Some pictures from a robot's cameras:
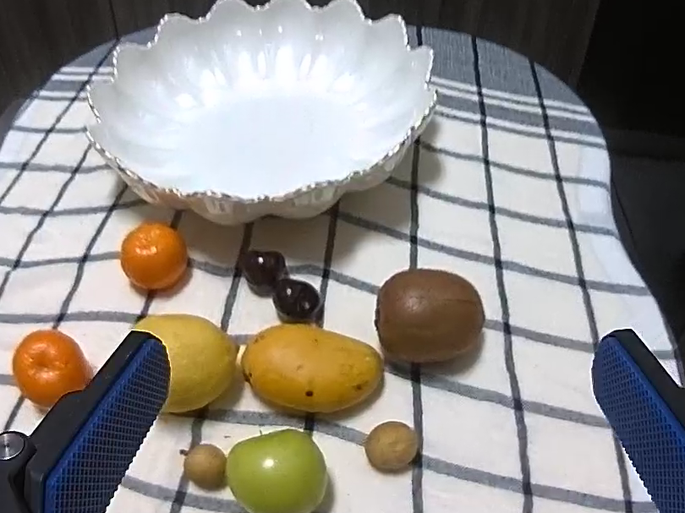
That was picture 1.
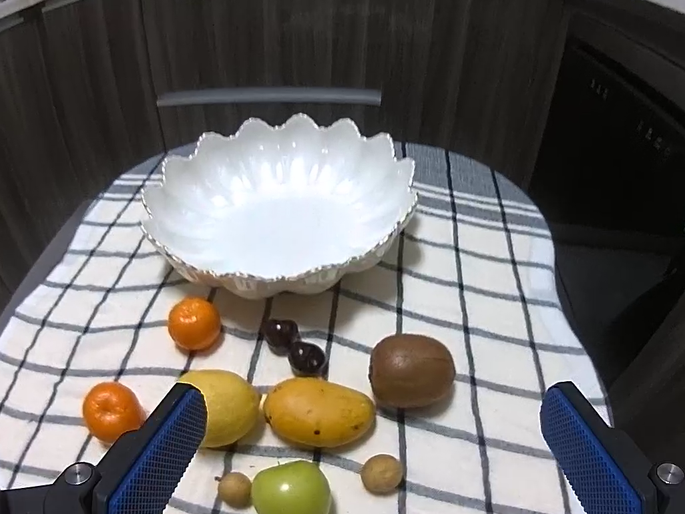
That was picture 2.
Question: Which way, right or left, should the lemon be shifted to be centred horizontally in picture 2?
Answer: right

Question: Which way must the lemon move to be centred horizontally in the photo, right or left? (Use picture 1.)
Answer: right

